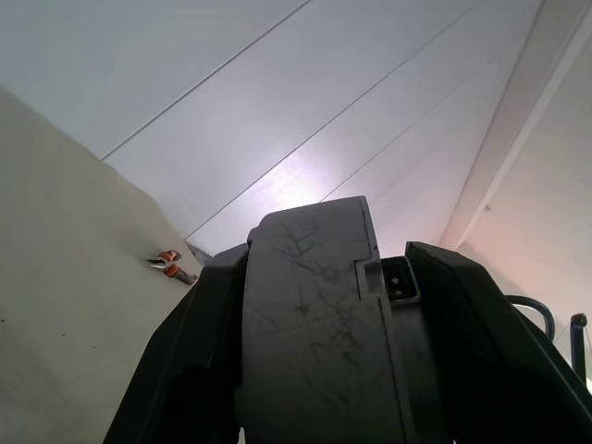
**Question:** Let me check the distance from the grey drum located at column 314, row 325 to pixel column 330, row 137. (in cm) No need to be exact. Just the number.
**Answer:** 97

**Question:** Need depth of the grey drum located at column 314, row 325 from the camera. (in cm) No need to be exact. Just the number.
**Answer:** 7

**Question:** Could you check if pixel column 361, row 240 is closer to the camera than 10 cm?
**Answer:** yes

